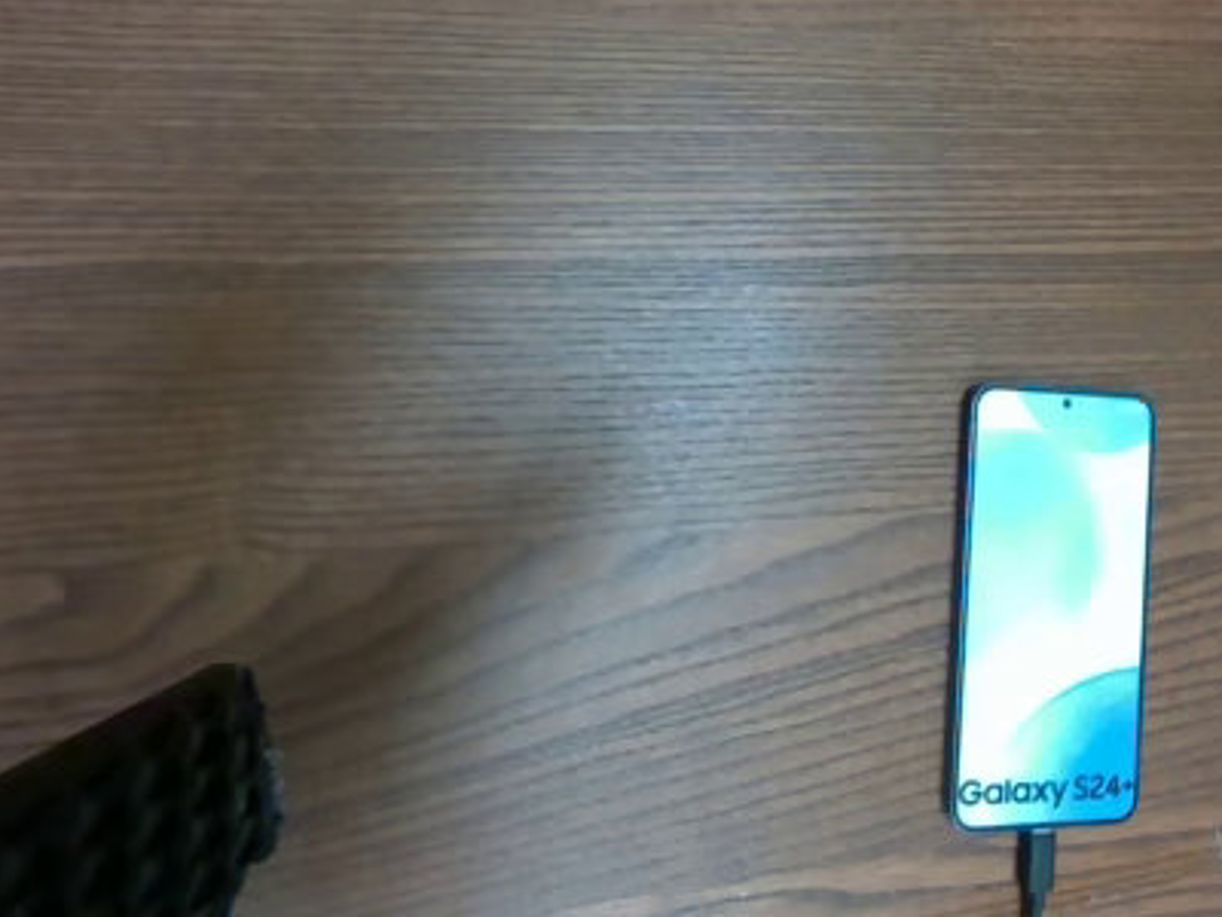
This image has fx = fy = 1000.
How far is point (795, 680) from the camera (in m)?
0.340
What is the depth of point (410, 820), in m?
0.306
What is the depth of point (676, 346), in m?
0.333
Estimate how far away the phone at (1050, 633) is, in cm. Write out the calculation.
Actual size ≈ 15.7 cm
Opposite edges: (1043, 826), (1060, 389)
Apparent size = sqrt((1060 - 1043)^2 + (826 - 389)^2) = 437 px
Depth = focal length * actual size / apparent size = 1000 * 15.7 / 437 = 35.9 cm
